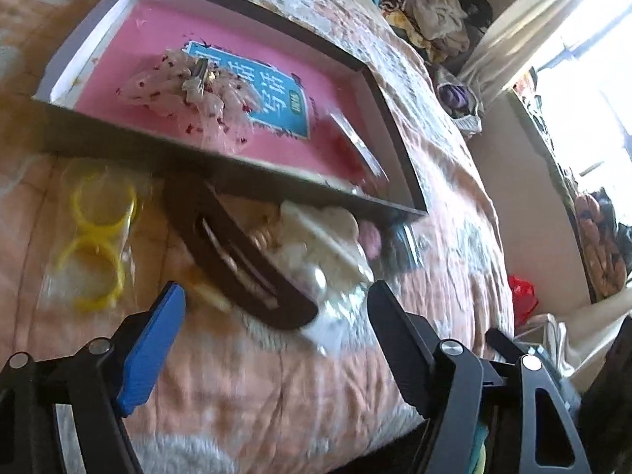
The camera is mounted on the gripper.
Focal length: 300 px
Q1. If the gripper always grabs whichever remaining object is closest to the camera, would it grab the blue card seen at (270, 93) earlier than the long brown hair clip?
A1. no

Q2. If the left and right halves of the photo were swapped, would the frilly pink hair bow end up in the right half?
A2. yes

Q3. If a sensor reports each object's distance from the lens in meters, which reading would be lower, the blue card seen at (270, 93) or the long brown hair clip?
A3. the long brown hair clip

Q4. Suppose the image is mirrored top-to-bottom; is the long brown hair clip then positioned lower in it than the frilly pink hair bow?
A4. no

